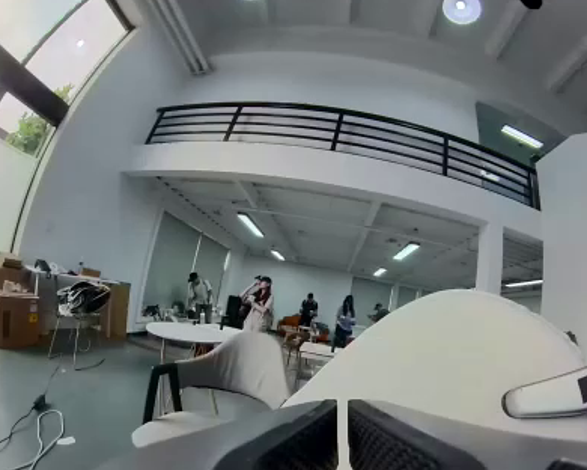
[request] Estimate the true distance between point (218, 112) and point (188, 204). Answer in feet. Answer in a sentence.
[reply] They're about 7.4 ft apart.
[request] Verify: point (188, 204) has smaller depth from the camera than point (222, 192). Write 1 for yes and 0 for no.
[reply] 0
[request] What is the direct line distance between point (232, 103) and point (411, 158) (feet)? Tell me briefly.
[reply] Around 9.2 ft.
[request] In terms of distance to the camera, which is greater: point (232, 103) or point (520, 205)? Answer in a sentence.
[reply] The farther one is point (232, 103).
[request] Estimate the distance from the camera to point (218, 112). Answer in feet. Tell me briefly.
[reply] 11.8 ft or so.
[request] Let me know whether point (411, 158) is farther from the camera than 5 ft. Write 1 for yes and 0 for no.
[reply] 1
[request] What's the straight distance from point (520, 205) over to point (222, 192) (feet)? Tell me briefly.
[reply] Around 15.4 ft.
